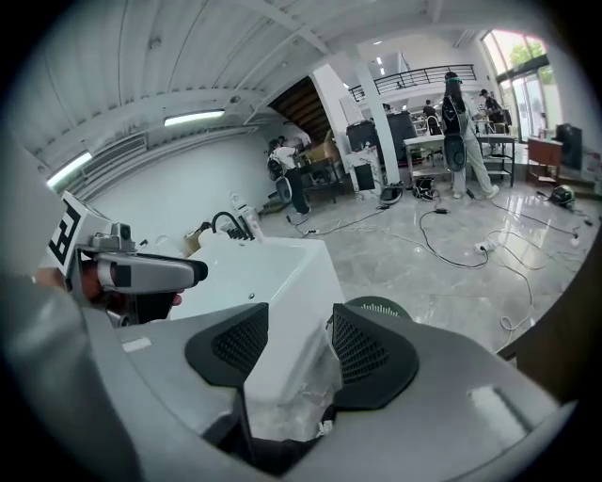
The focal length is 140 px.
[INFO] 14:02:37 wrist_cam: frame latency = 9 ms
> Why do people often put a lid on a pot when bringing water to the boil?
A lid keeps the heat in, so the water boils sooner.
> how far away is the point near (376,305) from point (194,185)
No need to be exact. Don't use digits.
three hundred eighty-six centimetres
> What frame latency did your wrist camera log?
9 ms
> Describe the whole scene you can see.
A gripper with black textured pads fills the bottom of the view, with a white, smooth-sided piece that looks like a basin or table just beyond it. Behind that is a large room with a shiny grey floor, loose cables, desks with equipment and a few people. There is an upper level with a railing, and tall windows let in daylight on the right.
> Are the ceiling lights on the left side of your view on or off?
They are on.
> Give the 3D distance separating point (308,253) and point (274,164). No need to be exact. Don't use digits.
two hundred fifteen centimetres
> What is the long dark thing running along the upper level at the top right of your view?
A railing.
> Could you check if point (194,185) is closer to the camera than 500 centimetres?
yes
